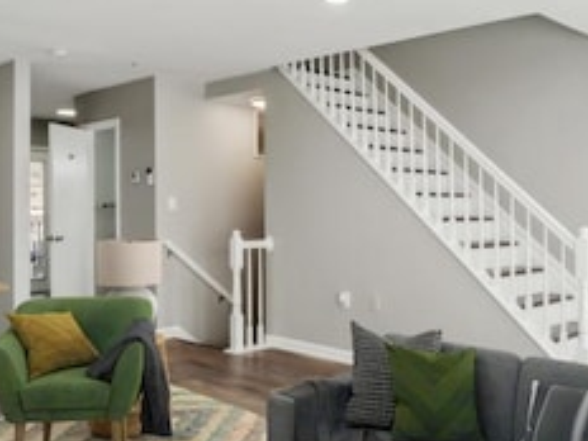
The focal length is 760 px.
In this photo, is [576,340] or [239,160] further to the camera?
[239,160]

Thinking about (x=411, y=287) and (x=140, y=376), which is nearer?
(x=140, y=376)

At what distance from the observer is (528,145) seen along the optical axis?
576cm

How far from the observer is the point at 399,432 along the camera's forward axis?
288 centimetres

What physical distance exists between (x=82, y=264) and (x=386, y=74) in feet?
12.1

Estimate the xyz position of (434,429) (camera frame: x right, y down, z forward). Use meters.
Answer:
(0.54, 0.78, 2.83)

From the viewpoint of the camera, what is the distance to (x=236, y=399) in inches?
201

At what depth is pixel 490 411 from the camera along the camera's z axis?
2.88m

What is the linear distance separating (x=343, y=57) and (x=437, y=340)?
416 centimetres

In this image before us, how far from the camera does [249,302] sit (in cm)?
679

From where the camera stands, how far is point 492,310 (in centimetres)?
503

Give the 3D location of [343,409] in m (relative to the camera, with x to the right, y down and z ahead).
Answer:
(0.21, 0.76, 3.08)

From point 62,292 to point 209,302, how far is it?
1489mm

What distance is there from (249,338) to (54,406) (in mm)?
3091

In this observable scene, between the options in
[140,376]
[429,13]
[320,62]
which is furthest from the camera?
[320,62]

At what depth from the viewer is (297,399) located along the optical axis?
9.72 feet

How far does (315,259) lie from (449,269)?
1.41 m

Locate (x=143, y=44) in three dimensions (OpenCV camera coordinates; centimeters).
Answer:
(-109, -130, 566)

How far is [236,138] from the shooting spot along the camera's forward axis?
7804mm

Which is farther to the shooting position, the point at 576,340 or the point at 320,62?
the point at 320,62

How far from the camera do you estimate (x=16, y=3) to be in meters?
4.56

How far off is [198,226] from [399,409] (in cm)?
477

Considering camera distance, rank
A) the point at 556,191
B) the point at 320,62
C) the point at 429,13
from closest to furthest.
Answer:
the point at 429,13 < the point at 556,191 < the point at 320,62
